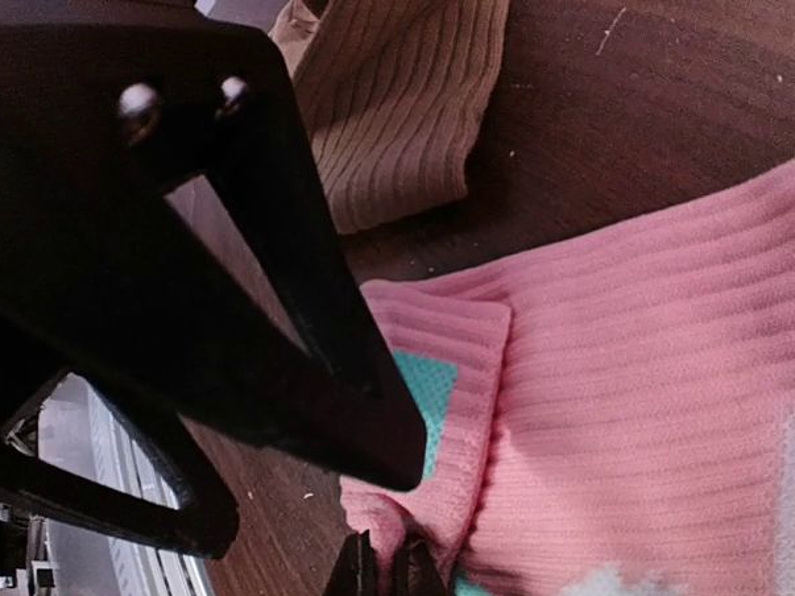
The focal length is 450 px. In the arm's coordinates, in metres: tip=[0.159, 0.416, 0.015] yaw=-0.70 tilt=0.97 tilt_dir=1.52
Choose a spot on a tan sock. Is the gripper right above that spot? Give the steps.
Tan sock: pixel (401, 107)
Spot straight below the gripper: (390, 552)
Error right in the image: about 0.011 m
Error up in the image: about 0.115 m
Image right, in the arm's axes = (cos(yaw), sin(yaw)) = (cos(-0.70), sin(-0.70)) = (0.765, -0.644)
Image up, in the arm's axes = (-sin(yaw), cos(yaw)) = (0.644, 0.765)
Move = error right * image right + error up * image up = 0.011 * (0.765, -0.644) + 0.115 * (0.644, 0.765) = (0.082, 0.081) m
Goal = tip + move = (0.159, 0.416) + (0.082, 0.081) = (0.241, 0.497) m
Distance to move = sqrt(0.082^2 + 0.081^2) = 0.115 m
Lined up (within 0.02 m)? 0.115 >= 0.02, so no
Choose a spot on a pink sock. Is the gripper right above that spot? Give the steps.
Pink sock: pixel (637, 383)
Spot straight below the gripper: (390, 552)
Error right in the image: about 0.056 m
Error up in the image: about 0.033 m
Image right, in the arm's axes = (cos(yaw), sin(yaw)) = (cos(-0.70), sin(-0.70)) = (0.765, -0.644)
Image up, in the arm's axes = (-sin(yaw), cos(yaw)) = (0.644, 0.765)
Move = error right * image right + error up * image up = 0.056 * (0.765, -0.644) + 0.033 * (0.644, 0.765) = (0.064, -0.011) m
Goal = tip + move = (0.159, 0.416) + (0.064, -0.011) = (0.223, 0.405) m
Distance to move = sqrt(0.064^2 + (-0.011)^2) = 0.065 m
Lined up (within 0.02 m)? 0.065 >= 0.02, so no
